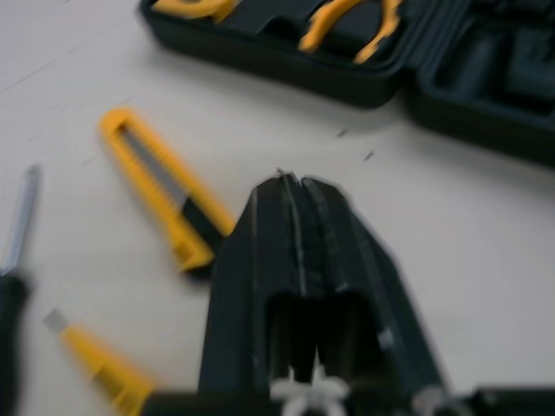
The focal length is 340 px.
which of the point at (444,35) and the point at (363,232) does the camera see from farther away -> point at (444,35)
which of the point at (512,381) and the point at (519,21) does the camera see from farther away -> point at (519,21)
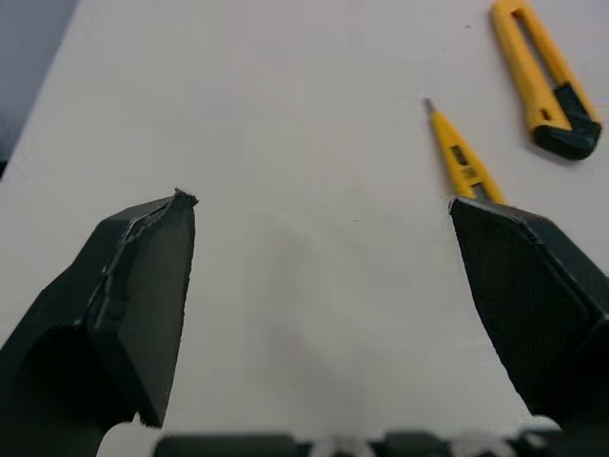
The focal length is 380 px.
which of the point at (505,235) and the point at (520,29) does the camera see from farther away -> point at (520,29)
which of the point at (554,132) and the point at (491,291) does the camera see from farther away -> point at (554,132)
